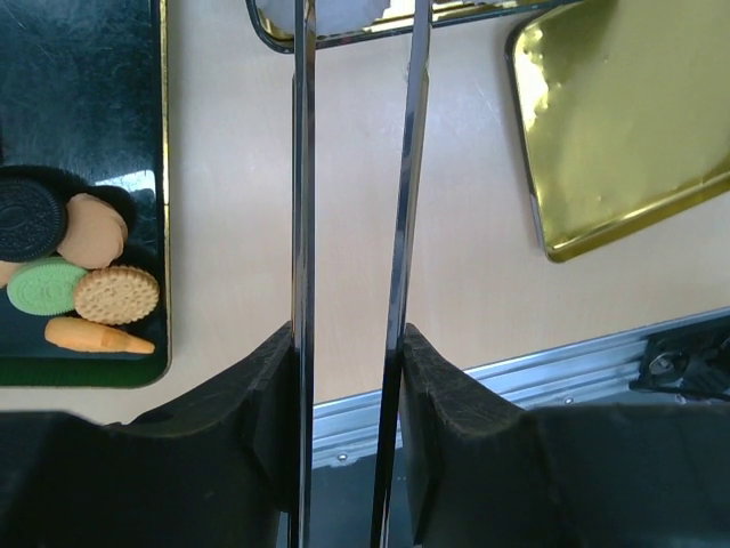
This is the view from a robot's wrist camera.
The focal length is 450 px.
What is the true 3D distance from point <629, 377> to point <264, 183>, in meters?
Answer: Around 0.423 meters, point to point.
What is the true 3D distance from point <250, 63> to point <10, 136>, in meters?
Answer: Around 0.132 meters, point to point.
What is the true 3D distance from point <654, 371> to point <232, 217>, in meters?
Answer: Around 0.441 meters, point to point.
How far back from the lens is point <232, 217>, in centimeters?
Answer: Looks like 28.5 centimeters.
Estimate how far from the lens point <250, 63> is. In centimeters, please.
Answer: 23.8 centimeters.
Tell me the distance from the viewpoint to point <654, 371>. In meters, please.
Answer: I'd estimate 0.457 meters.
